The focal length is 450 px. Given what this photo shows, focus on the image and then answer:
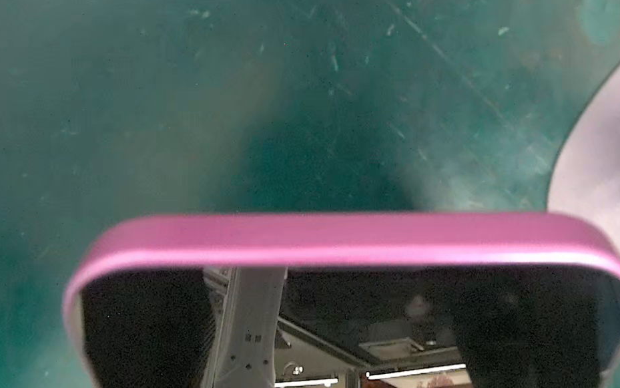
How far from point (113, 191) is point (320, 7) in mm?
69

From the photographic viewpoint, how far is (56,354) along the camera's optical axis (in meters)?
0.132

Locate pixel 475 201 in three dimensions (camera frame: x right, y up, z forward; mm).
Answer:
(45, -1, 119)

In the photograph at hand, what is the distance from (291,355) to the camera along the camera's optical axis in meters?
0.076

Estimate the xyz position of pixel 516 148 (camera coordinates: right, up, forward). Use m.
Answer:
(0.055, 0.012, 0.115)

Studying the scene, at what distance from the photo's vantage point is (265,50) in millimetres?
110

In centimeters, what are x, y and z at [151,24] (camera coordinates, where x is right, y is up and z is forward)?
(-3.8, 3.9, 10.9)

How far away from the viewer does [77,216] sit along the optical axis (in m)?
0.122

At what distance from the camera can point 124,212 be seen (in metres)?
0.121

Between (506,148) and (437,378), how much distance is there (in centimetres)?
6.3

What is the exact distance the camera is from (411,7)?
0.349 ft

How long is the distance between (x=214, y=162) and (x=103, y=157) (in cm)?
2.8

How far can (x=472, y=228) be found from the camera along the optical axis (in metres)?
0.052

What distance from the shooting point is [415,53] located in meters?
0.109

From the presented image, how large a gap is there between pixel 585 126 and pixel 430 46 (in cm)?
4.6

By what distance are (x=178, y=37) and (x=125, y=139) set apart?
0.028 meters

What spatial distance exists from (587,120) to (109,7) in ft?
0.405

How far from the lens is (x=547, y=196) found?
0.386 feet
